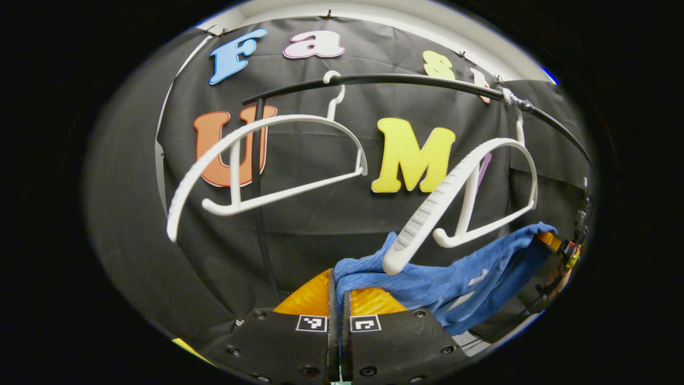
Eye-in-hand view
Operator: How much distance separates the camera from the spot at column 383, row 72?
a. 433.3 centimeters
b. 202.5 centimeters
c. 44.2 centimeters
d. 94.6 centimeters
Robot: c
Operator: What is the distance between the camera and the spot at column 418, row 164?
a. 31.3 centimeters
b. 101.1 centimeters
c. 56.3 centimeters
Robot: c
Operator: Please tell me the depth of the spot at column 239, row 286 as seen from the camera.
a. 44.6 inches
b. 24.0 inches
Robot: b
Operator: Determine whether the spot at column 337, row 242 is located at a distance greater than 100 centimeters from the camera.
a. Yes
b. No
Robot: b
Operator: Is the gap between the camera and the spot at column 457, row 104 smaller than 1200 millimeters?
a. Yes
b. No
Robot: a
